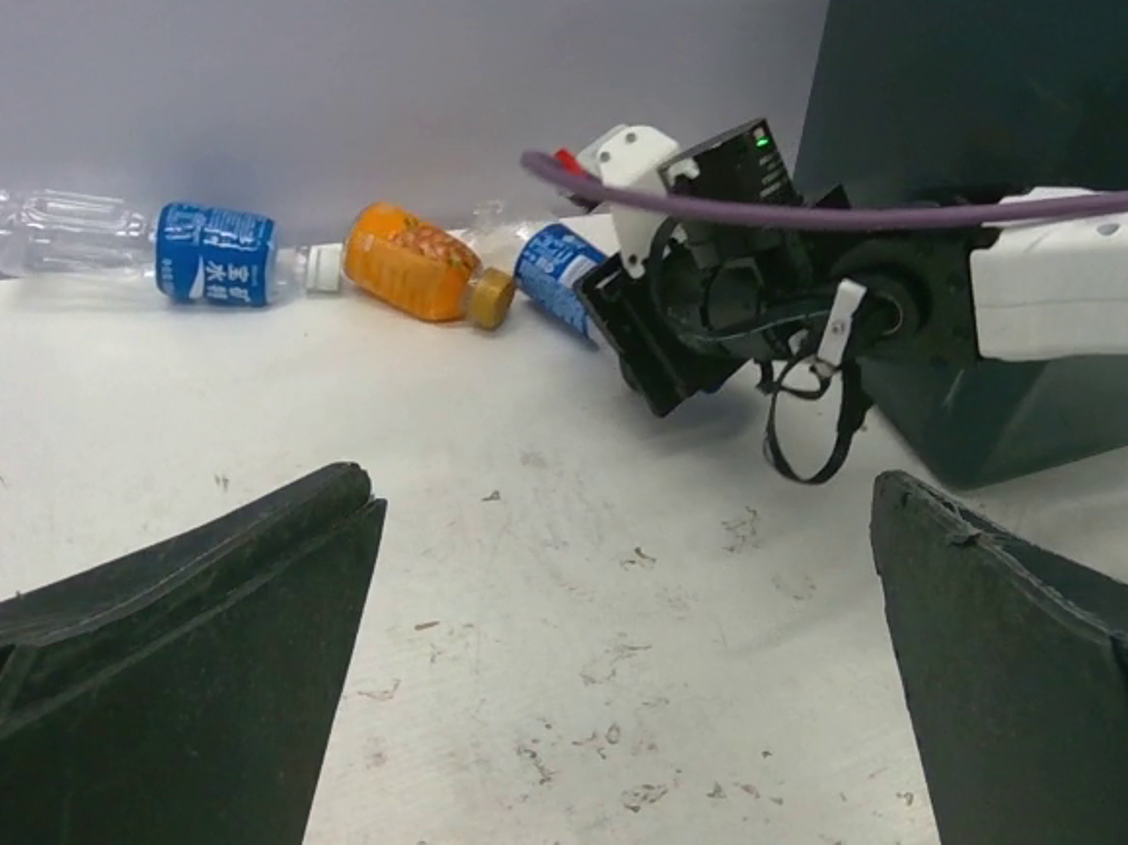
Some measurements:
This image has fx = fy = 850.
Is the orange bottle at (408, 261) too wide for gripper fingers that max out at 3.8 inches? No
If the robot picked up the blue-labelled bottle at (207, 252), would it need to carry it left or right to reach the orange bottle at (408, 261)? Right
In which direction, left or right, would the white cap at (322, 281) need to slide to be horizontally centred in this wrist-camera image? Right
